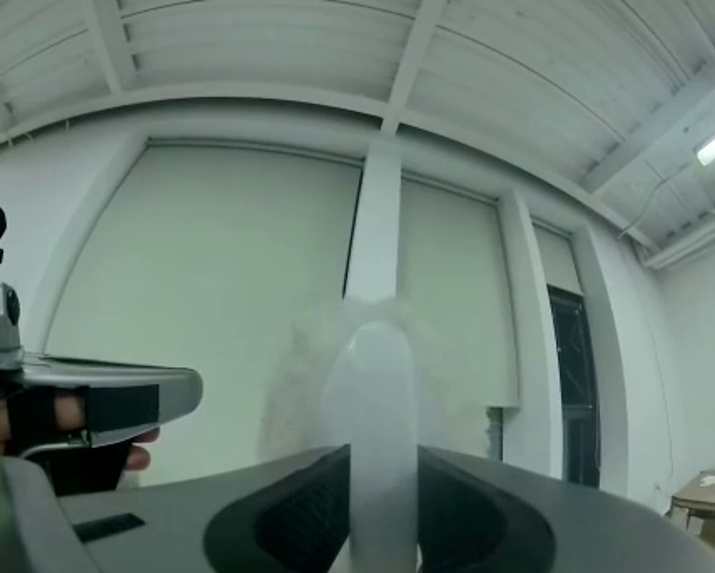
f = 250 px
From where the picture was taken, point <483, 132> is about 61 in away.
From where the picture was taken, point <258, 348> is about 41 in away.
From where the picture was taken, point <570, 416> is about 49 in away.
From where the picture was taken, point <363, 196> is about 51 in away.
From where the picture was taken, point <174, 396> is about 5 in away.
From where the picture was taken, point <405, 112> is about 55 in away.
